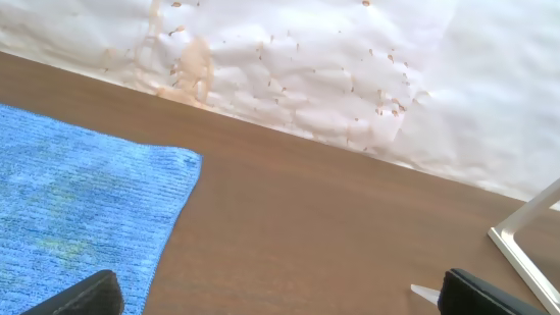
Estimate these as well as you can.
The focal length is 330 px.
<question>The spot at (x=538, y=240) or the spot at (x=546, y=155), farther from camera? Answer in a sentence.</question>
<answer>Measured from the camera, the farther of the spot at (x=538, y=240) and the spot at (x=546, y=155) is the spot at (x=546, y=155).</answer>
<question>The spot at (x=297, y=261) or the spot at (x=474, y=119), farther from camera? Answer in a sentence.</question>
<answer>Measured from the camera, the farther of the spot at (x=297, y=261) and the spot at (x=474, y=119) is the spot at (x=474, y=119).</answer>
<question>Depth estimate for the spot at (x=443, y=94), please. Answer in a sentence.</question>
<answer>Judging by eye, the spot at (x=443, y=94) is 61.1 cm from the camera.</answer>
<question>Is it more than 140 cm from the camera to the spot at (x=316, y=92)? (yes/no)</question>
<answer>No.</answer>
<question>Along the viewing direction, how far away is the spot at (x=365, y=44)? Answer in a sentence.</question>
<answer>The z-distance from the camera to the spot at (x=365, y=44) is 57.2 cm.</answer>
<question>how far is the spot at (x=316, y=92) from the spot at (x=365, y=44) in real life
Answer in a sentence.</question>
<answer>The straight-line distance between the spot at (x=365, y=44) and the spot at (x=316, y=92) is 11.4 cm.</answer>
